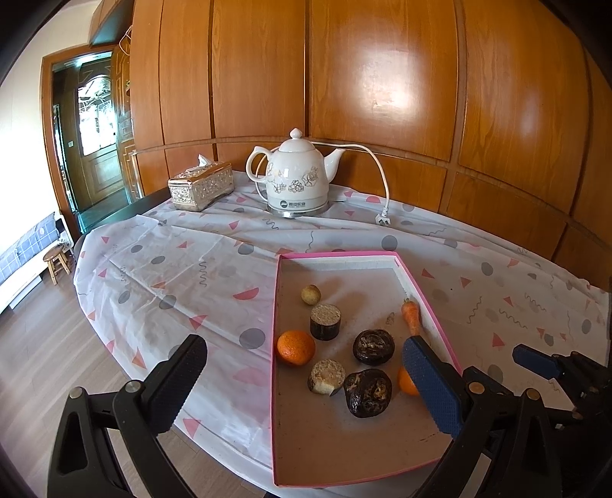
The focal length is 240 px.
### does pixel (187,109) sit further than 0.3 m away from the lens
Return JSON.
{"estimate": true}

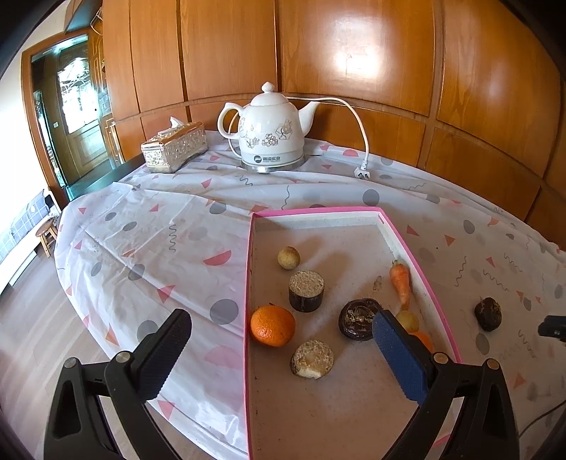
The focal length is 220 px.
### does pixel (357,136) sit further than 0.23 m away from the lens
Return JSON.
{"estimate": true}

